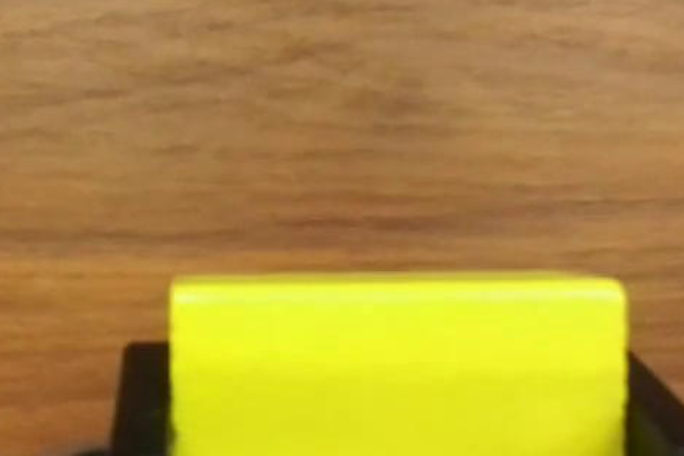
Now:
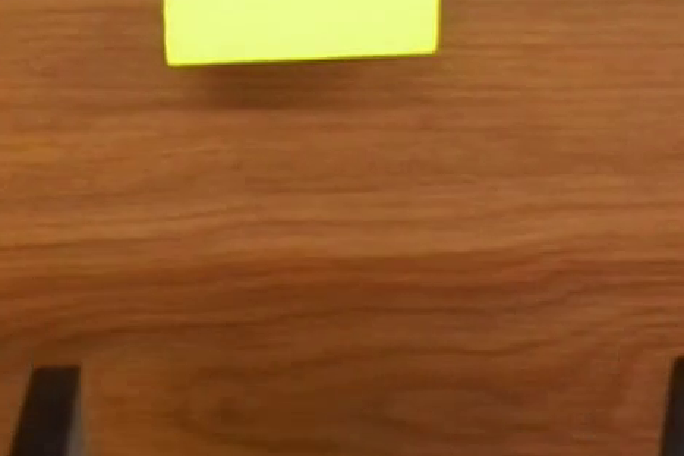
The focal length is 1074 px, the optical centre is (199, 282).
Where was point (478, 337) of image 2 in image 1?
out of view
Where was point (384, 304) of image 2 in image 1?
out of view
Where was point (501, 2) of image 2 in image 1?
out of view
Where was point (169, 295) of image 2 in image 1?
out of view
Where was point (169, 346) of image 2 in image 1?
out of view
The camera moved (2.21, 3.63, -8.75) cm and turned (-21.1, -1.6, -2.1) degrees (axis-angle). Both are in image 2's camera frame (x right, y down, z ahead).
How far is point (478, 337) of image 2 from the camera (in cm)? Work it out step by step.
In image 1: out of view, so can't triangulate
Depth ~ 32.6 cm
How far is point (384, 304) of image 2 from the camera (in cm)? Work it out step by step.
In image 1: out of view, so can't triangulate
Depth ~ 32.4 cm
